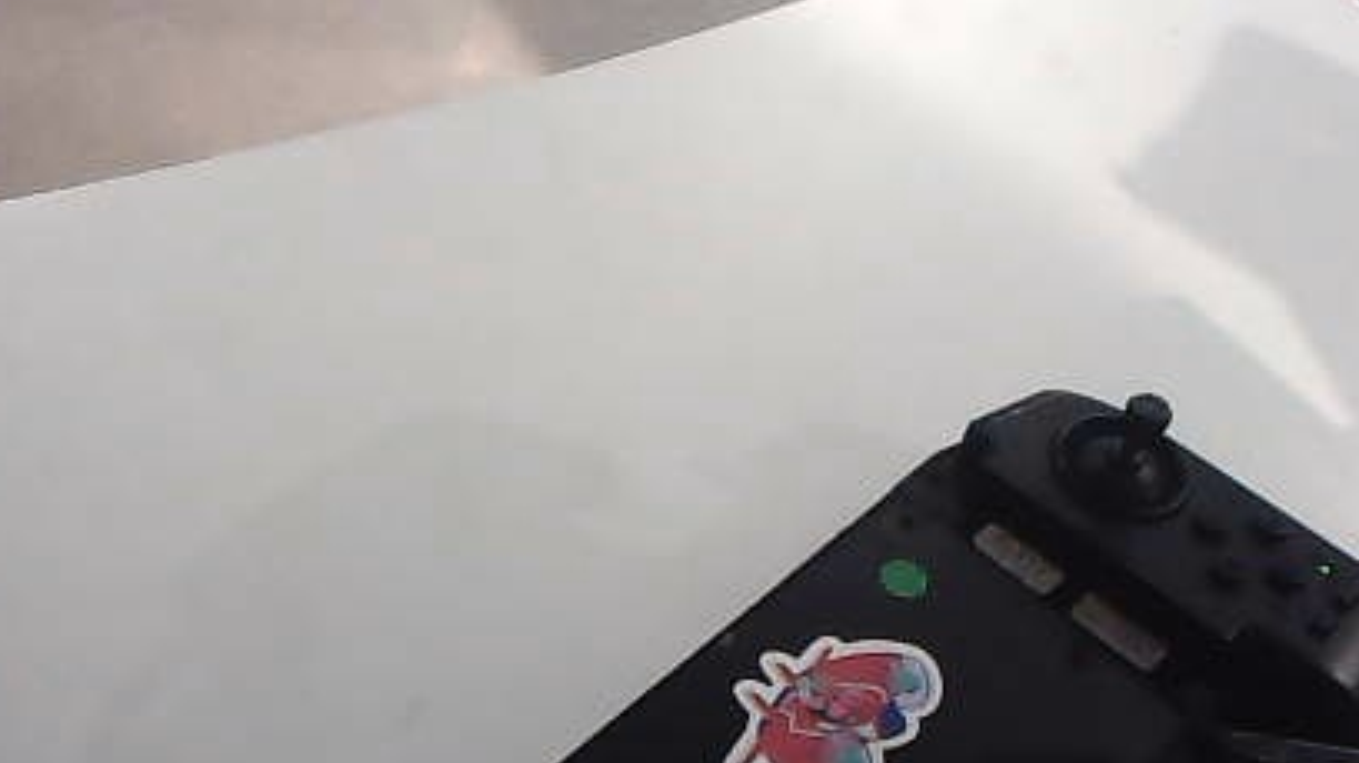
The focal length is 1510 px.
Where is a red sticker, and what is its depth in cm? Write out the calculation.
Location: (834, 708)
Opposite edges: (744, 710), (916, 730)
Size in pixels = √((916 − 744)² + (730 − 710)²) = 173 px
True size ≈ 3.5 cm
Distance = focal length × true size / size in pixels = 1510 × 3.5 / 173 = 30.5 cm
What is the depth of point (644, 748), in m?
0.29
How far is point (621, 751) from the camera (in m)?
0.29
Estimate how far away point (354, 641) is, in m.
0.33
